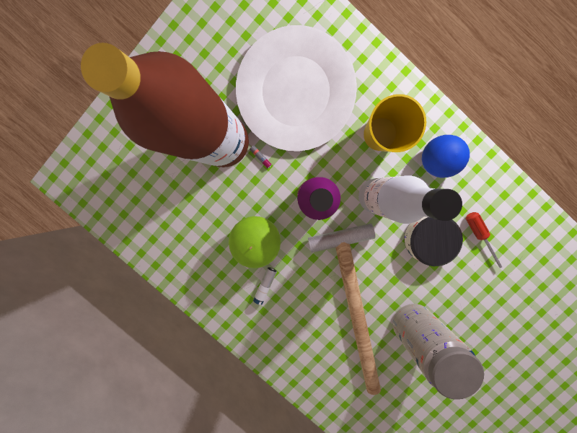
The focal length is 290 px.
Q: What's the depth to the ball at (446, 156)? In meters, please. A rough figure will do. Digits only.
A: 0.43
Q: Is the spot at (236, 133) more distant from the camera than 0.7 metres? Return a boolean.
A: False
Q: Which is at a greater distance from the camera, the battery at (265, 286) or the bottle at (408, 200)?
A: battery
Q: Give me the range from the camera to the spot at (374, 376). In meters, please. A rough figure will do. Digits only.
A: 0.51
Q: Is the camera more than 0.3 metres away from the spot at (293, 63)? Return a boolean.
A: True
